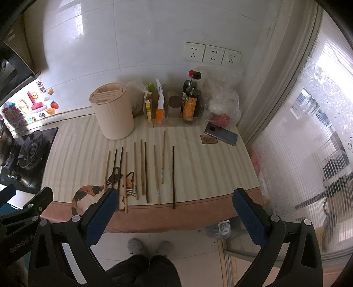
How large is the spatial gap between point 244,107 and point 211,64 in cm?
29.4

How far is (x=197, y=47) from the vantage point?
1.659ft

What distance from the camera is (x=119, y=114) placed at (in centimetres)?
49.7

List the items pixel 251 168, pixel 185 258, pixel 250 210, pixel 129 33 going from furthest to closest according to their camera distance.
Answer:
1. pixel 185 258
2. pixel 251 168
3. pixel 129 33
4. pixel 250 210

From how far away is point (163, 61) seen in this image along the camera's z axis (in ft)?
1.772

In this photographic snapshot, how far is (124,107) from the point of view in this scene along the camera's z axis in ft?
1.641

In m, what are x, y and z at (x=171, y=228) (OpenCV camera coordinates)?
(-0.022, 0.292, 0.415)

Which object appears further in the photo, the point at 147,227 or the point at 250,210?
the point at 147,227

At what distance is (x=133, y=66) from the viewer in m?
0.532

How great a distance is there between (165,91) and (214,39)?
1.186 feet

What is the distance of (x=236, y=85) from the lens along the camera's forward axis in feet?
2.224

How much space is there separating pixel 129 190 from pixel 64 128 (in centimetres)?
56.6

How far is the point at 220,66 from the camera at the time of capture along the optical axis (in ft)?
1.949

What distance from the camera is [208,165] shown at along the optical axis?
0.556 meters

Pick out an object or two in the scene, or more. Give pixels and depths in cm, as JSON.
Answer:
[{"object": "cat mat", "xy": [88, 194], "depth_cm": 43.4}]

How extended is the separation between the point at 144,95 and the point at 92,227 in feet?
1.892

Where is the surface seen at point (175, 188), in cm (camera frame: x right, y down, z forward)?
(-0.8, 16.2, 49.3)

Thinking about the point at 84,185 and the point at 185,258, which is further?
the point at 185,258
